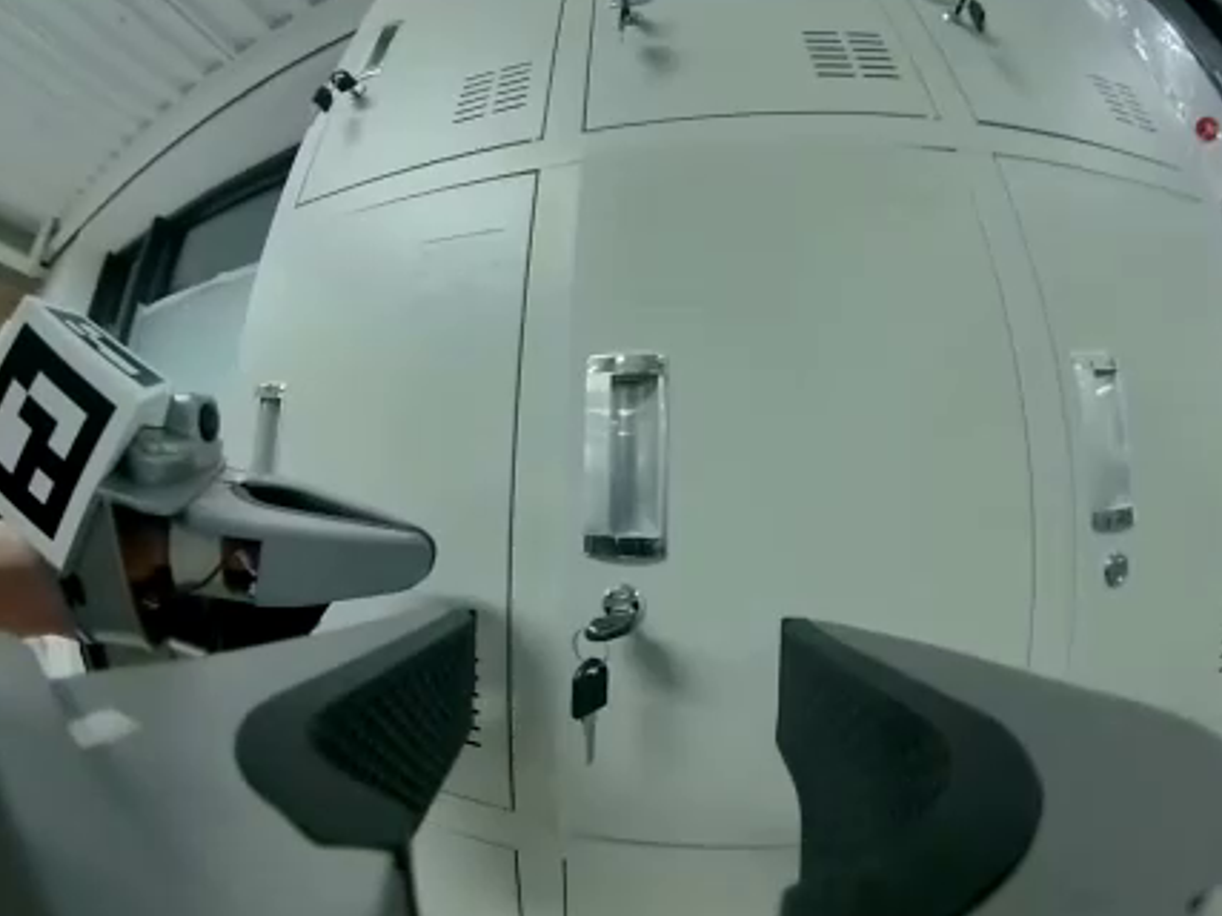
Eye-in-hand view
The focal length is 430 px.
Tell me the distance from the viewpoint to the key.
The key sits about 0.168 m away.
Tell me the distance from the viewpoint to the handle.
The handle sits about 0.229 m away.
How big is the handle along its longest side?
I make the handle about 0.111 m.
Planning a pinch grasp: is the handle narrower than the 0.06 m finger gap?
yes
